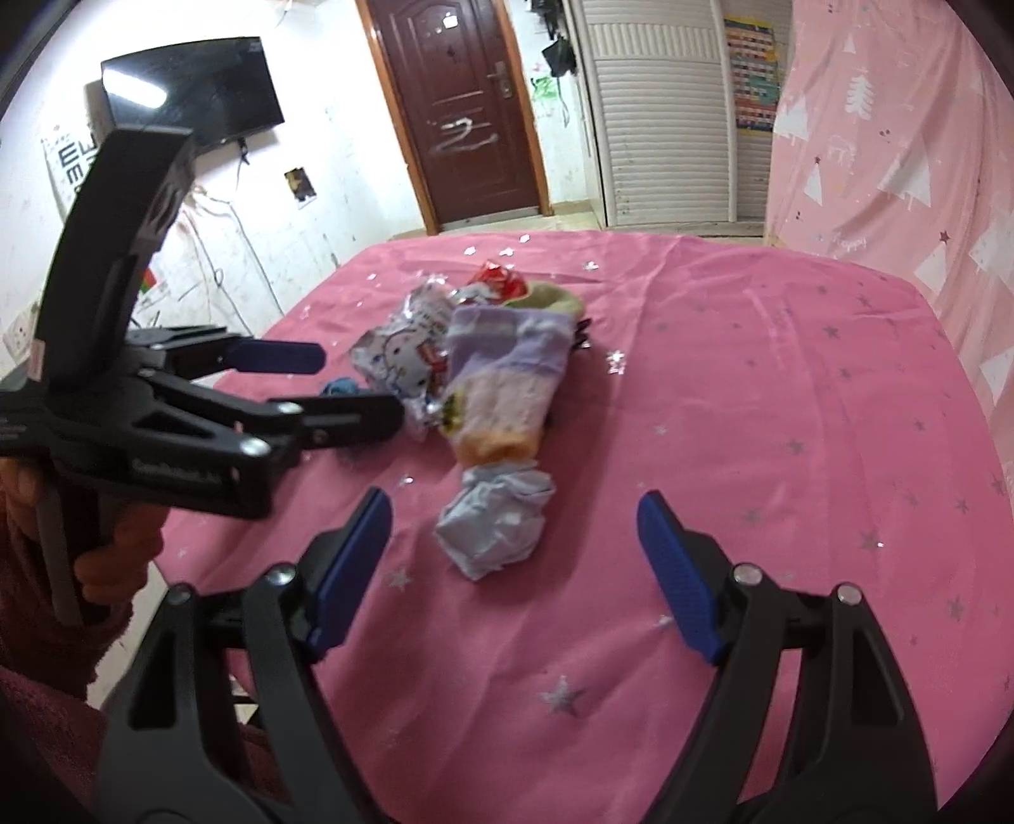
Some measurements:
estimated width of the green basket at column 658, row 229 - Green basket not found.
pixel of the purple sock - column 504, row 386
gripper opening for the crumpled wrapper at column 495, row 524 - 33 millimetres.
